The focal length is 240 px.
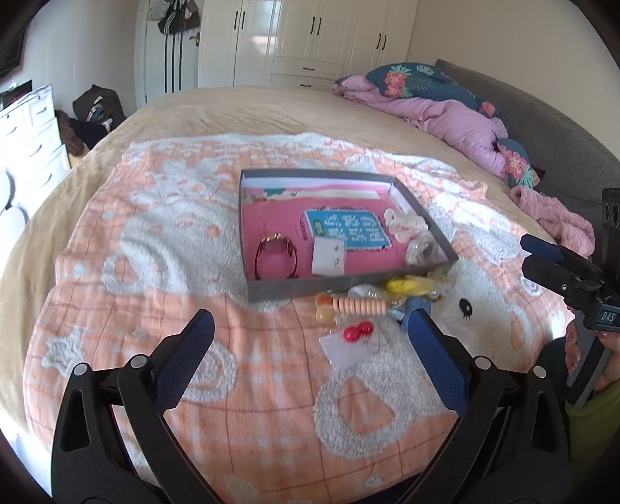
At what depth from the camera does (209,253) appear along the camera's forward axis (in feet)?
0.939

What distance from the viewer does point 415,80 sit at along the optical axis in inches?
39.88

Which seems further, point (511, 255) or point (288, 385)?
point (511, 255)

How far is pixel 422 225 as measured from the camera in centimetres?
35.2

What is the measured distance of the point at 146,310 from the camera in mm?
213

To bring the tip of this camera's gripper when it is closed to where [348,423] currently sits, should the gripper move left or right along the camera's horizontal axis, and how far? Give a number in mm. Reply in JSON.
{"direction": "right", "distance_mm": 35}

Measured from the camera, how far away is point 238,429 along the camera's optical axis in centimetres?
15.2

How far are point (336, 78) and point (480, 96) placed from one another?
1.627 meters

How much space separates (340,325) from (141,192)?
397mm

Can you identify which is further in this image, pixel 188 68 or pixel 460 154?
pixel 188 68

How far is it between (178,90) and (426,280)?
11.305 feet

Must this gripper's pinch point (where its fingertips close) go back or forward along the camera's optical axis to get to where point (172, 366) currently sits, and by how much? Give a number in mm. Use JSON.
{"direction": "back", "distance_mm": 64}

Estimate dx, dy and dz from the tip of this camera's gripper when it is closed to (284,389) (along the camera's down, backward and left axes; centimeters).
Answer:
(9.2, -5.5, 2.2)

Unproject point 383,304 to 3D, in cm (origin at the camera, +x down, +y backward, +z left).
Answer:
(5.9, -23.7, -7.8)

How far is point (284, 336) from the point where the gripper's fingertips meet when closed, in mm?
111

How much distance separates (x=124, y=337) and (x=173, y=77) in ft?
11.066

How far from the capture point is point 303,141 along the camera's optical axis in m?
0.591

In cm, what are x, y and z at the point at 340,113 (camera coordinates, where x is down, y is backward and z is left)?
(-63.2, -99.7, -14.5)

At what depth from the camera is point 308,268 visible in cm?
29.3

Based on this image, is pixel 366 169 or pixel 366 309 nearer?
pixel 366 309

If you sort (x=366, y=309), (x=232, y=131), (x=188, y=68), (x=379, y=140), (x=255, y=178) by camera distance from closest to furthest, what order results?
1. (x=366, y=309)
2. (x=255, y=178)
3. (x=232, y=131)
4. (x=379, y=140)
5. (x=188, y=68)

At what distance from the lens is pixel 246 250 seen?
0.978 ft

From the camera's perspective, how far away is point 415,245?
32.6 cm

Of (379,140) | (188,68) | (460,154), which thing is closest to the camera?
(379,140)

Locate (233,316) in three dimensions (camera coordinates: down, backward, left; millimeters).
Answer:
(71, -229, 78)

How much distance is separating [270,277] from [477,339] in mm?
282

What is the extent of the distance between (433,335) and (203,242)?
289 millimetres
